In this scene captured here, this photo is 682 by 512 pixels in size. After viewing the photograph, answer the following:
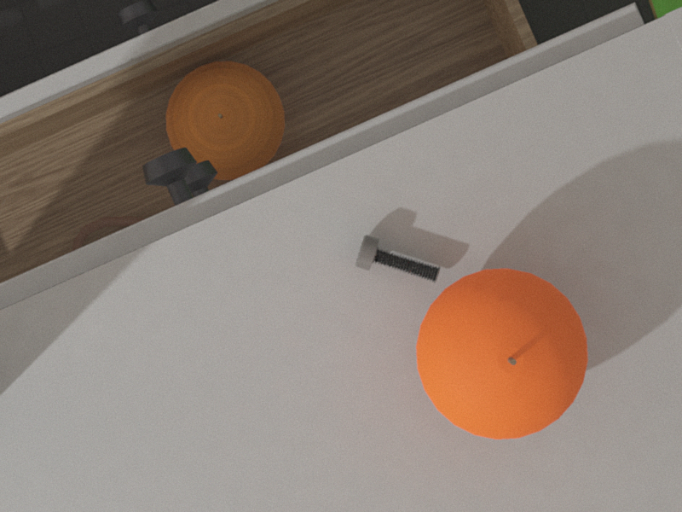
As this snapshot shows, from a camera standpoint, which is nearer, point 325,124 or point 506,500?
point 506,500

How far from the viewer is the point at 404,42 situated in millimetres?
1036

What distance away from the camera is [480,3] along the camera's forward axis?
103.6 centimetres

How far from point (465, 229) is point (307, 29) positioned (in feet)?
1.335

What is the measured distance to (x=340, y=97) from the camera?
3.402ft

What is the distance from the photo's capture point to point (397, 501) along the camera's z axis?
0.667 meters

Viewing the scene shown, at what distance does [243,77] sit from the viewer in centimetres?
97.4

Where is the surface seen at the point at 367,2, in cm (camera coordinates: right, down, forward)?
(1.8, -17.8, 103.6)

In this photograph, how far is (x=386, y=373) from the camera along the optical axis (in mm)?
667

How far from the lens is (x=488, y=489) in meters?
0.667

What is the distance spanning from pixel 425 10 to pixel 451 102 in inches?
14.58

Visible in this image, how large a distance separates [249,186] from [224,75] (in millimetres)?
305

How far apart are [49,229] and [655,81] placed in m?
0.514

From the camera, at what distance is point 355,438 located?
0.667m

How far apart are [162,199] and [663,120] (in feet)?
1.516

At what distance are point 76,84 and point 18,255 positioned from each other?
163mm

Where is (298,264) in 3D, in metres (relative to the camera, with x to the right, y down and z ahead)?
(-0.019, 0.004, 0.666)

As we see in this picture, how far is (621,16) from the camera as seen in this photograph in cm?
68.0

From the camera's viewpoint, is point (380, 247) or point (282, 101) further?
point (282, 101)

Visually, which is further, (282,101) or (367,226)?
(282,101)

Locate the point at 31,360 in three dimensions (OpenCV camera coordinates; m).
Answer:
(-0.140, 0.047, 0.666)
